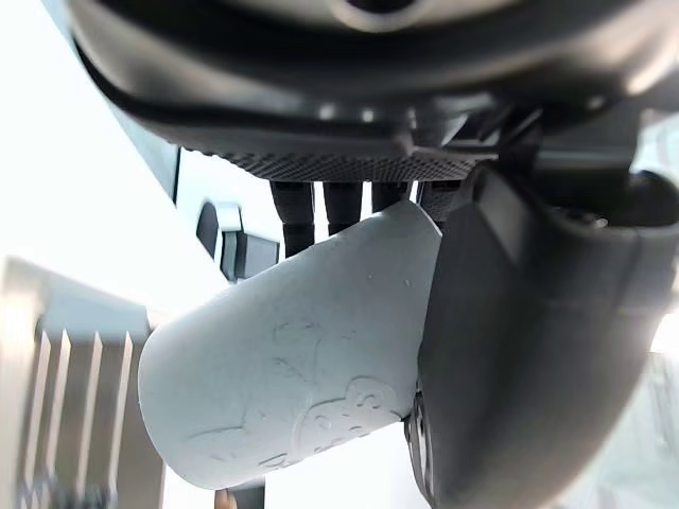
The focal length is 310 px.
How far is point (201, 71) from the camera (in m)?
0.04
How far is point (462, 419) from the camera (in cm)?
6.0
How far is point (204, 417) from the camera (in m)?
0.08
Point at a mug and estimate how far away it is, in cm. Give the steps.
Position in the image: (286, 360)
Endpoints: (263, 271), (349, 440)
Size in the image = sqrt((349 - 263)^2 + (440 - 271)^2) = 190 px
Actual size: about 5.4 cm
Distance = focal length * actual size / size in the image = 310 * 5.4 / 190 = 8.8 cm
